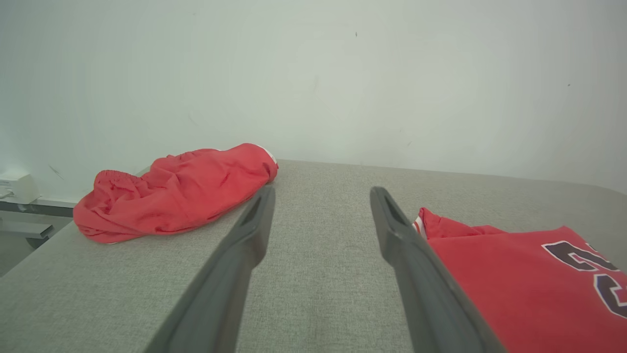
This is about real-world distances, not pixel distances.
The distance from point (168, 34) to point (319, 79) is 0.36 metres.
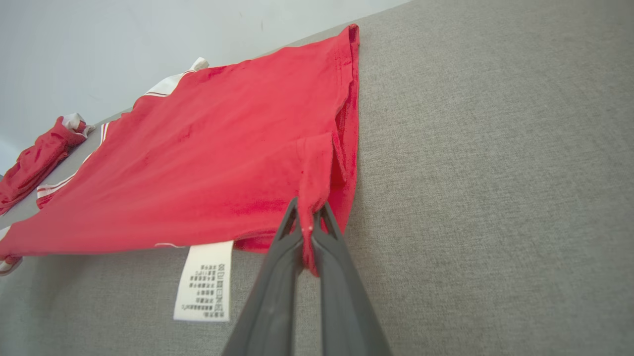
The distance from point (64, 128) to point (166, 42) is 0.31 metres.
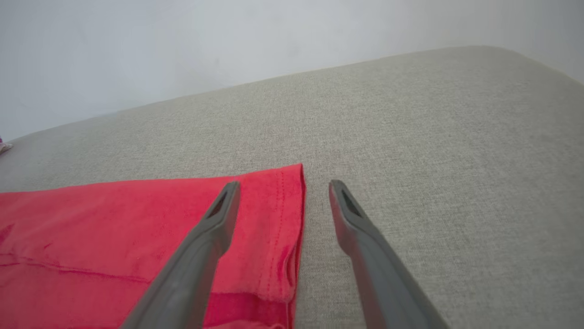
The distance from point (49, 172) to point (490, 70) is 0.54 metres.
